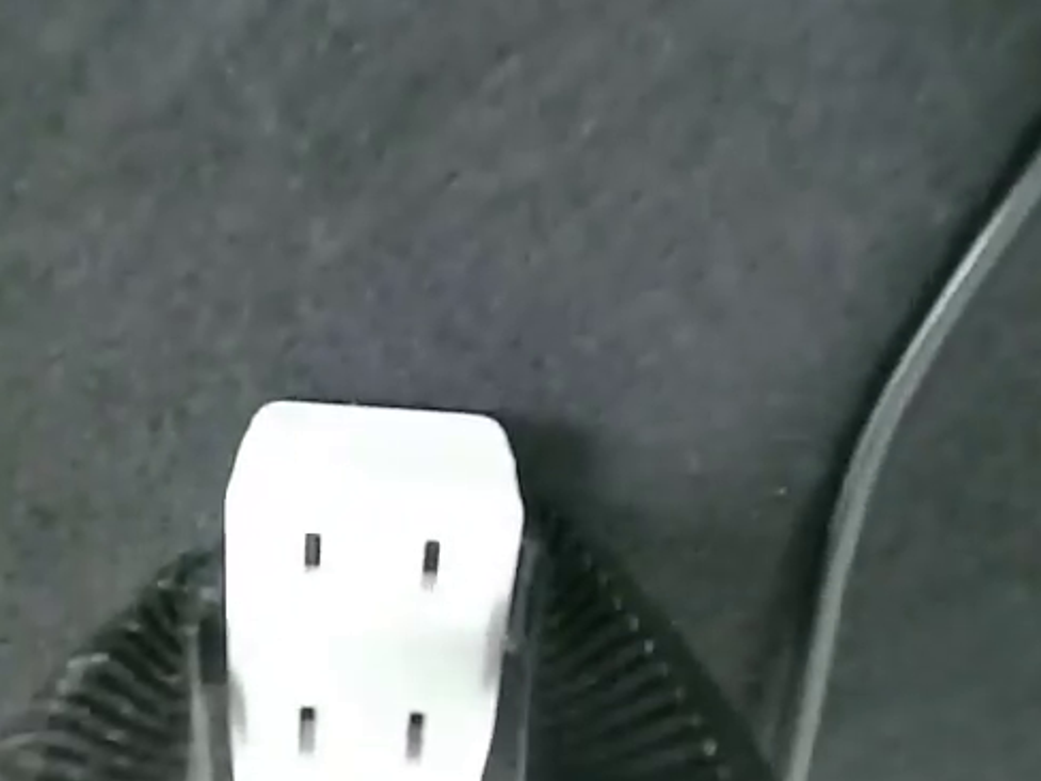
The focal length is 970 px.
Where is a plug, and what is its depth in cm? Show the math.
Position in the image: (372, 521)
Endpoints: (226, 619), (505, 638)
Apparent size = √((505 − 226)² + (638 − 619)²) = 280 px
Physical size ≈ 3.0 cm
Depth = focal length × physical size ÷ apparent size = 970 × 3.0 ÷ 280 = 10.4 cm
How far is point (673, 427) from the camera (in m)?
0.110
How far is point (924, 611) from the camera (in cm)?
12.0
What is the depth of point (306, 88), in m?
0.094
